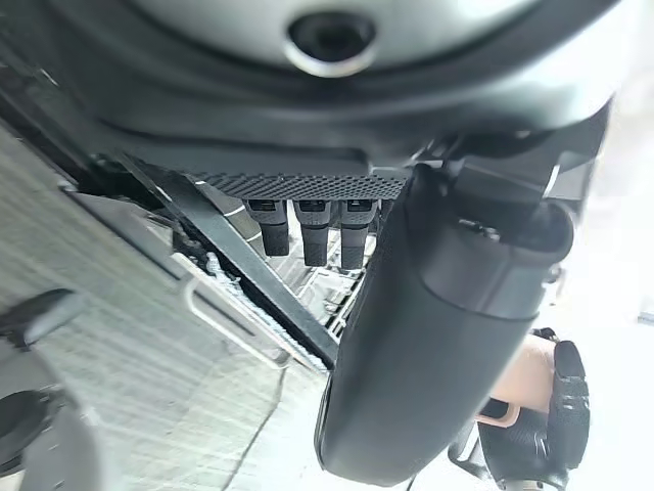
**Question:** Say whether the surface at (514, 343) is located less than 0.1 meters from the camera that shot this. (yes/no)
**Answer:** Yes.

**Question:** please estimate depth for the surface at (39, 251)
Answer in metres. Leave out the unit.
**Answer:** 0.537

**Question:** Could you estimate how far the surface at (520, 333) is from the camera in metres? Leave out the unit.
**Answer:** 0.066

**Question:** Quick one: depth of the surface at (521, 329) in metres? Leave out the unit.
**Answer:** 0.066

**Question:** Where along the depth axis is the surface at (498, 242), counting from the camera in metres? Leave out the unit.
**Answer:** 0.059

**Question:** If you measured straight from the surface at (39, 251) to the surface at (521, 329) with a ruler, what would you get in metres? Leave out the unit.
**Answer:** 0.737

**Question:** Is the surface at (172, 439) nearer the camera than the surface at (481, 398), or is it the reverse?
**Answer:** surface at (481, 398)

